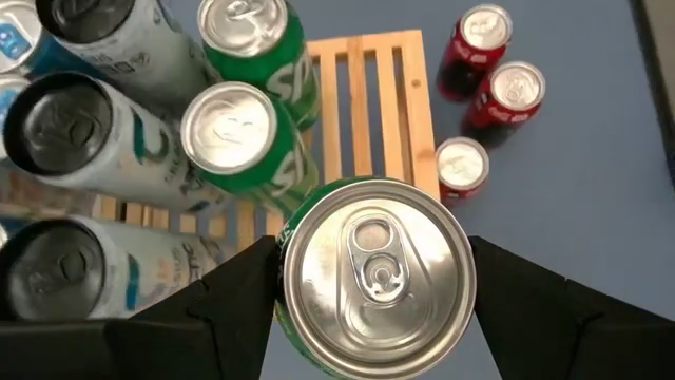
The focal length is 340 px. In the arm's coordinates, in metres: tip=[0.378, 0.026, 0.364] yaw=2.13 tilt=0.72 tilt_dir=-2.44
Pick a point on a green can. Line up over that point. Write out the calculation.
Green can: at (377, 280)
Spot straight below the gripper: (372, 253)
Gap right in the image ~ 0.002 m
Gap up in the image ~ -0.010 m
Image right, in the arm's axes = (cos(yaw), sin(yaw)) = (cos(2.13), sin(2.13)) = (-0.531, 0.848)
Image up, in the arm's axes = (-sin(yaw), cos(yaw)) = (-0.848, -0.531)
Move = gap right * image right + gap up * image up = 0.002 * (-0.531, 0.848) + (-0.010) * (-0.848, -0.531) = (0.007, 0.007) m
Target = tip + move = (0.378, 0.026) + (0.007, 0.007) = (0.385, 0.033) m
Length of the move = sqrt(0.007**2 + 0.007**2) = 0.010 m
Lined up before moving (within 0.02 m)? 0.010 < 0.02, so yes
